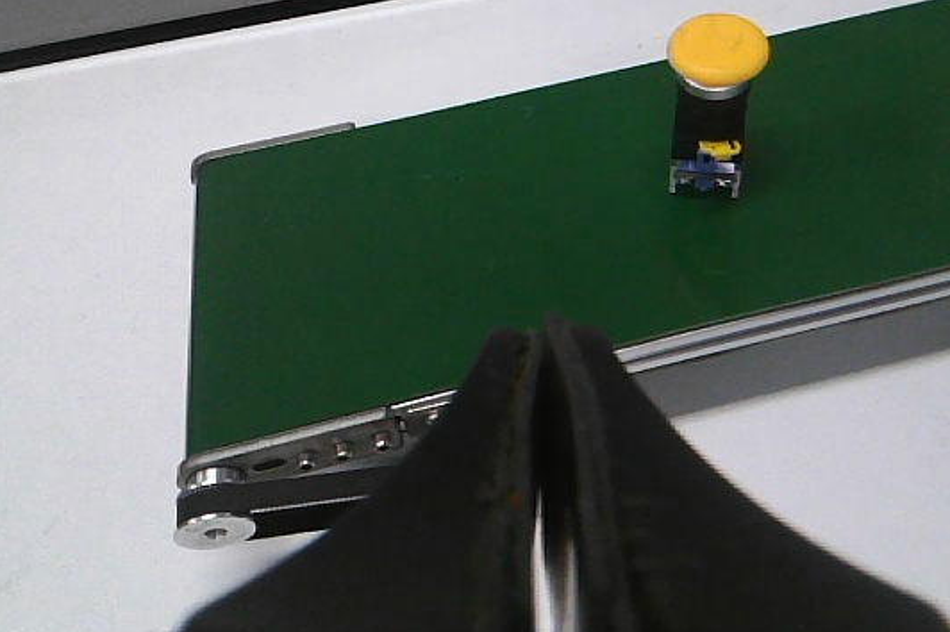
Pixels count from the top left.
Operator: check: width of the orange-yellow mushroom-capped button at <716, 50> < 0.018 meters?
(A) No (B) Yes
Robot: A
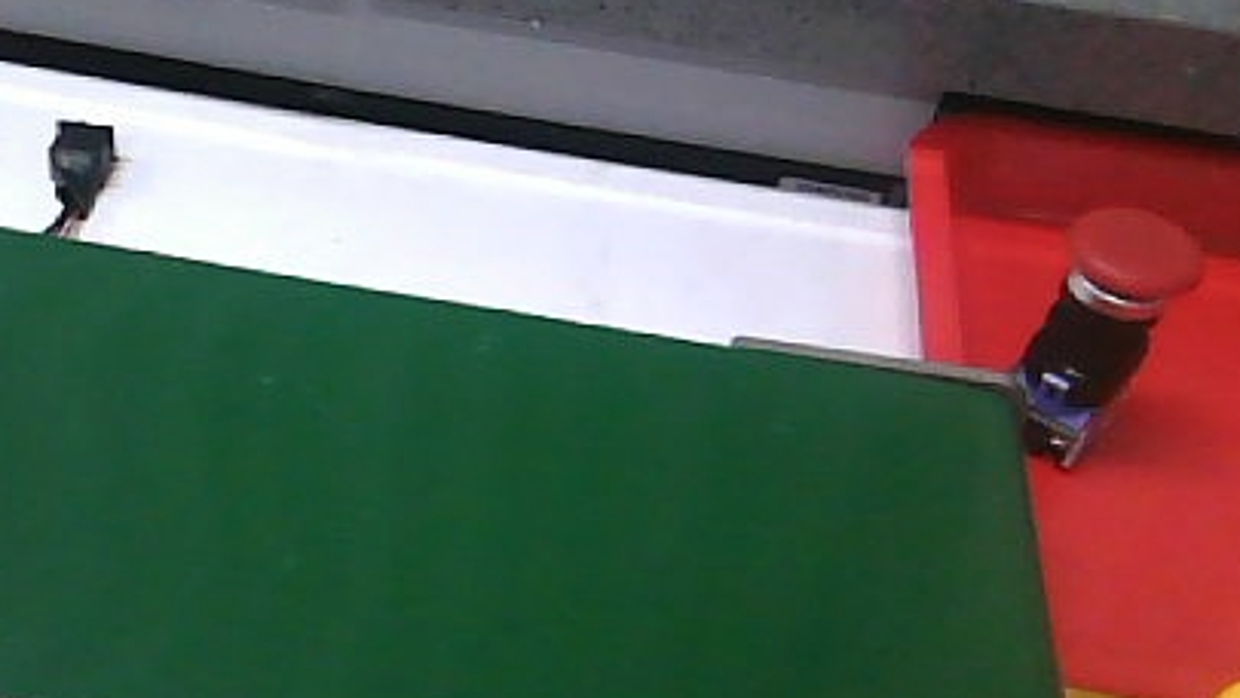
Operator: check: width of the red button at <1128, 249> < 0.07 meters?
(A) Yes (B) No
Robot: A
